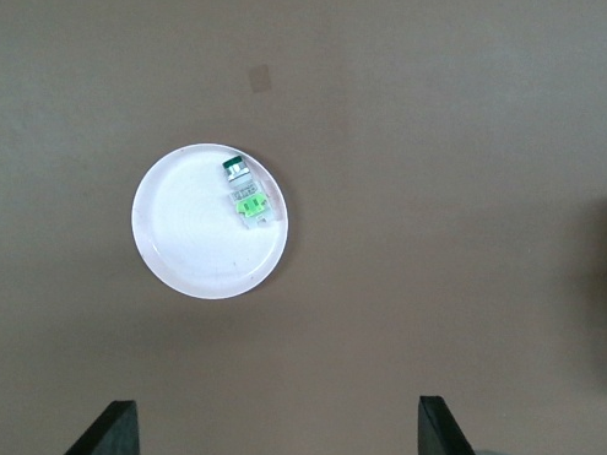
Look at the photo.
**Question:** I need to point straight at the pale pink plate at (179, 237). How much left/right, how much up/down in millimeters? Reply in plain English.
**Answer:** Move 151 mm to the left and 15 mm up.

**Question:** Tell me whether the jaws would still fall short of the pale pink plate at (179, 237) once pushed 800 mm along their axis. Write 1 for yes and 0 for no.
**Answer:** 0

